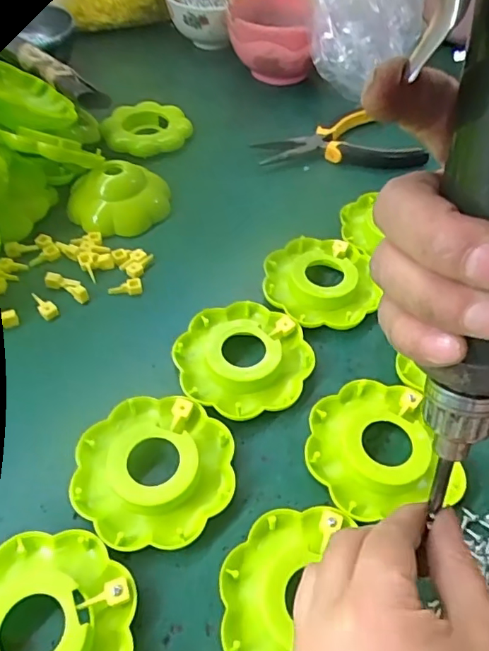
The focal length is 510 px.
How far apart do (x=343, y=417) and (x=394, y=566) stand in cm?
13.1

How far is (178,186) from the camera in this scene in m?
0.43

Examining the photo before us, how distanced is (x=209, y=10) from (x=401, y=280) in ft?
1.64

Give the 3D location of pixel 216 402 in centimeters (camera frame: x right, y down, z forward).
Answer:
(-1.7, 4.6, 30.3)

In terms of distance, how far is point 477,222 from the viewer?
137mm

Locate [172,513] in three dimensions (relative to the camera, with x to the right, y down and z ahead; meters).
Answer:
(-0.037, 0.098, 0.266)

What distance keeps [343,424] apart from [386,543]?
116 millimetres

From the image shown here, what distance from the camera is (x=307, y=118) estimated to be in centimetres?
51.5

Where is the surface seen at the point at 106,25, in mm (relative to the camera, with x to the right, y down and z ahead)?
(-157, -343, 584)

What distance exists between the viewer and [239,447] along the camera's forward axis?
0.29 m

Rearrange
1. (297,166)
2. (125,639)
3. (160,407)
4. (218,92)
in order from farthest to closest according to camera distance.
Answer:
(218,92) → (297,166) → (160,407) → (125,639)

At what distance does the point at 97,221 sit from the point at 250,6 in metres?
0.33

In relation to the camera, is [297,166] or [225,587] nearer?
[225,587]

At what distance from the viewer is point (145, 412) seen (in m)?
0.30

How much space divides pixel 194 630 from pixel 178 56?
572 mm

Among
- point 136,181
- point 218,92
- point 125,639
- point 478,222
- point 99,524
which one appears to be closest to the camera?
point 478,222

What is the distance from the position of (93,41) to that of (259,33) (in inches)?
7.96

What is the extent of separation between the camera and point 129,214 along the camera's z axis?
398 mm

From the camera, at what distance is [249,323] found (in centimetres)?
32.7

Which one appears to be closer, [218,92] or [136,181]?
[136,181]

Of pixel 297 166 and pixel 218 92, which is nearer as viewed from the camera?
pixel 297 166

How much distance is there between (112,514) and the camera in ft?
0.87

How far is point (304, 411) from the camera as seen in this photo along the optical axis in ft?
1.01
